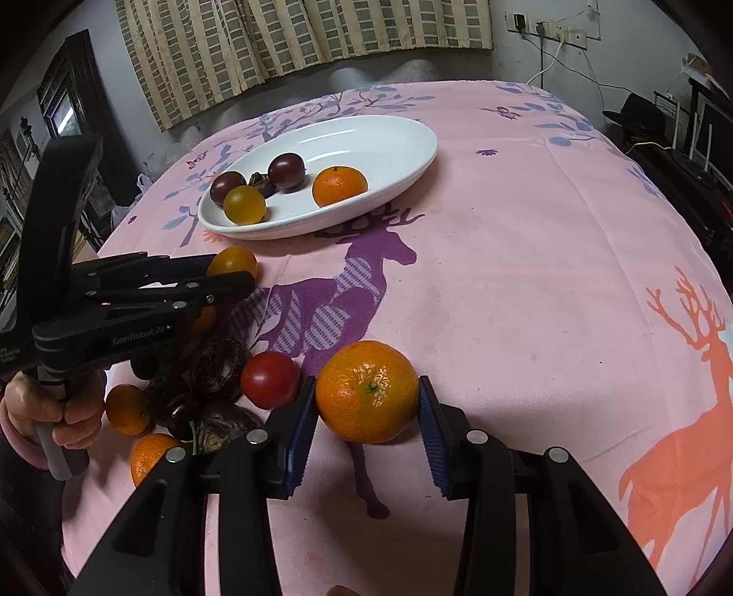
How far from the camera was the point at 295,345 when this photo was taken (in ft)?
0.539

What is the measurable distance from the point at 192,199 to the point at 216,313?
29.0cm

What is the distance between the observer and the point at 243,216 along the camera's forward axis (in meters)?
0.219

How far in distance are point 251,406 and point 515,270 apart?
17.8cm

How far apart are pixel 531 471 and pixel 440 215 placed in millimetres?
183

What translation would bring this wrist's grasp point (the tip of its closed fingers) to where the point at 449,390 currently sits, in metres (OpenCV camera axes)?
(0.038, 0.001, 0.000)

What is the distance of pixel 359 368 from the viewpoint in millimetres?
106

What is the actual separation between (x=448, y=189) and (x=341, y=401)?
7.83 inches

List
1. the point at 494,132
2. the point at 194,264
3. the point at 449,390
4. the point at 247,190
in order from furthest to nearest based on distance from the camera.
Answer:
1. the point at 494,132
2. the point at 247,190
3. the point at 194,264
4. the point at 449,390

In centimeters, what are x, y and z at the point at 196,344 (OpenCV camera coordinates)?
(-12.7, 2.3, 18.0)

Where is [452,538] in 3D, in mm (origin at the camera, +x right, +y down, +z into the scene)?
(35, 95, 86)

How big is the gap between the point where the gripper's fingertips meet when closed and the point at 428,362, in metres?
0.033

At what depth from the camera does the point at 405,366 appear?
0.110 m

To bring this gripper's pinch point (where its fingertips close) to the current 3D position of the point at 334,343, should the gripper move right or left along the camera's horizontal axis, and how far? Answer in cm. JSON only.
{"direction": "left", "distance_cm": 2.0}

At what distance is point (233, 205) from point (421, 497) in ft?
0.822

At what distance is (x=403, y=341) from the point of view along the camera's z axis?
0.150 metres

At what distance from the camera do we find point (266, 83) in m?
0.792

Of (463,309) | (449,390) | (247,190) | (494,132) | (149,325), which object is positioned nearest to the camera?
(149,325)

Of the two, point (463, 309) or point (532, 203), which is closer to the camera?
point (463, 309)

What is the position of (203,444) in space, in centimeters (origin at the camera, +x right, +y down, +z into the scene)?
(-8.4, 6.7, 11.4)

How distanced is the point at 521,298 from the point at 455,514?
4.74 inches

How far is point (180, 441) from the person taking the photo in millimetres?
119

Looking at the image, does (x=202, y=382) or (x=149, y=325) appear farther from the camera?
(x=202, y=382)

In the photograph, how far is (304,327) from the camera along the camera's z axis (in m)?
0.169

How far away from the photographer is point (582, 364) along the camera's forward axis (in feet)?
0.377

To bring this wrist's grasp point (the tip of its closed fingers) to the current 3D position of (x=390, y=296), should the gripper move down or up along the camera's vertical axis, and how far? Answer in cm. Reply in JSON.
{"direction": "up", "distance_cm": 4.6}

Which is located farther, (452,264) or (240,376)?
(452,264)
